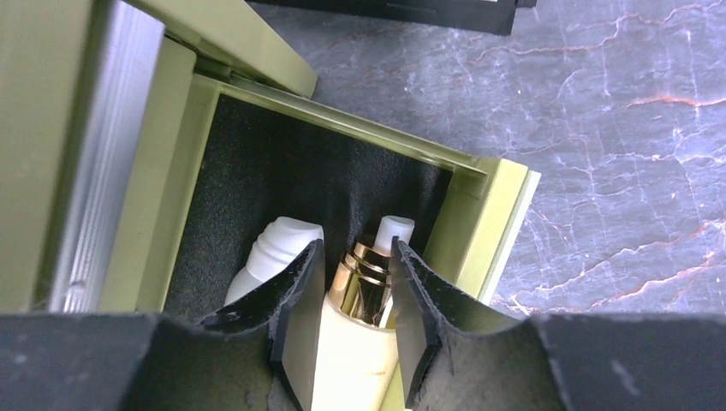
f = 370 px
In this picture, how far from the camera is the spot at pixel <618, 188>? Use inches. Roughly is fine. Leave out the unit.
8
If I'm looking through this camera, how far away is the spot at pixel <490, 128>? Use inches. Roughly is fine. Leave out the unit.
8
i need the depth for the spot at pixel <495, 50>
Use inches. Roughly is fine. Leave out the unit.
7
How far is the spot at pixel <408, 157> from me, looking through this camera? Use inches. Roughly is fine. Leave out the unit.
7
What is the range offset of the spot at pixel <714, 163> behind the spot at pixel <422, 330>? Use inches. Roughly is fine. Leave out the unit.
4
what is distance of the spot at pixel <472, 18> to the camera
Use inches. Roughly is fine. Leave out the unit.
7
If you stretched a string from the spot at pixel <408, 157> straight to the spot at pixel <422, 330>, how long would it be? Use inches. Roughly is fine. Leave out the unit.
5
